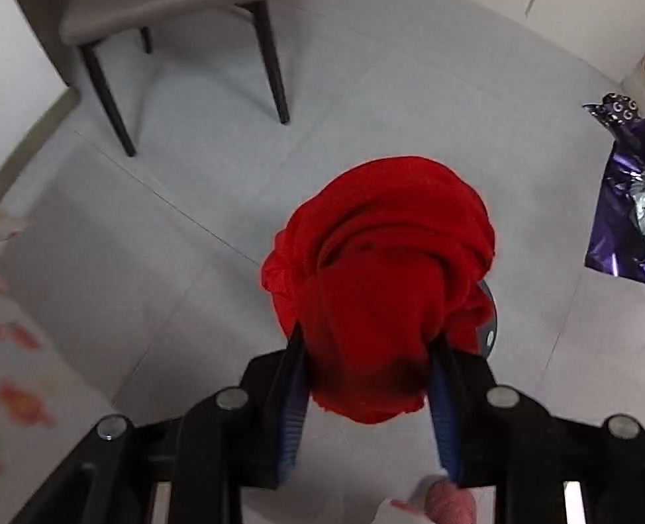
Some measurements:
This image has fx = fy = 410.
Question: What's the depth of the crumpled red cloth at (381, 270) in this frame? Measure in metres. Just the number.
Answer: 0.091

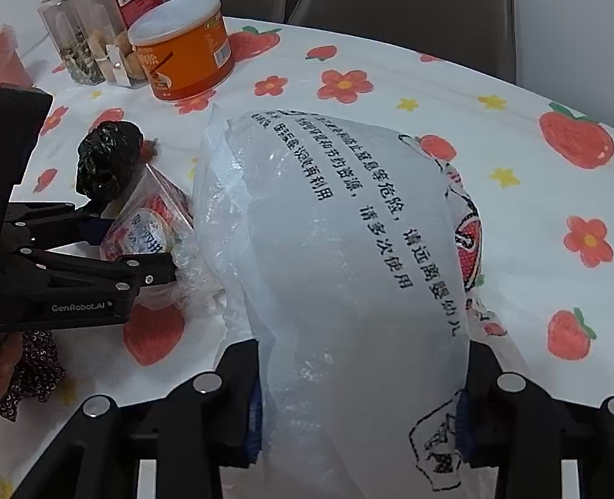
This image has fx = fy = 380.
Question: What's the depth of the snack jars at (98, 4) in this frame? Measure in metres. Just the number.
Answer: 0.299

